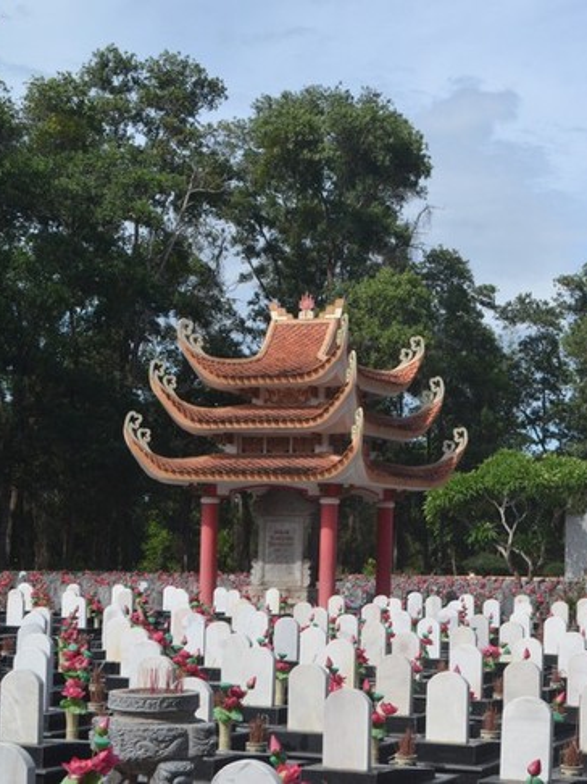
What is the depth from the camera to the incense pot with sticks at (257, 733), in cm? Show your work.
Edges: (258, 714), (256, 752)
True size across the line of sight ≈ 35.4 cm
Apparent size = √((258 − 256)² + (752 − 714)²) = 38 px
Focal length ≈ 1420 px
Distance from the camera = focal length × true size / apparent size = 1420 × 35.4 / 38 = 1322.8 cm
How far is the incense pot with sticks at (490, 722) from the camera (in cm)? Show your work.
Edges: (492, 700), (488, 740)
True size across the line of sight ≈ 39.7 cm
Apparent size = √((492 − 488)² + (740 − 700)²) = 40 px
Distance from the camera = focal length × true size / apparent size = 1420 × 39.7 / 40 = 1409.4 cm
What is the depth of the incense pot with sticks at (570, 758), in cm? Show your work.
Edges: (572, 738), (572, 775)
True size across the line of sight ≈ 32.6 cm
Apparent size = 775 − 738 = 37 px
Distance from the camera = focal length × true size / apparent size = 1420 × 32.6 / 37 = 1251.1 cm
